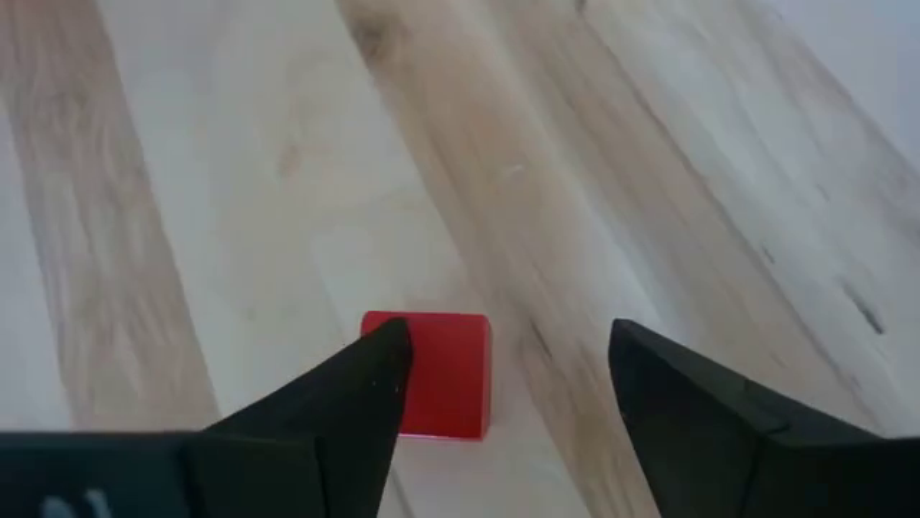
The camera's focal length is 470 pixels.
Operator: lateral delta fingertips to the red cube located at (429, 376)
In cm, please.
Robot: 1.9 cm left.
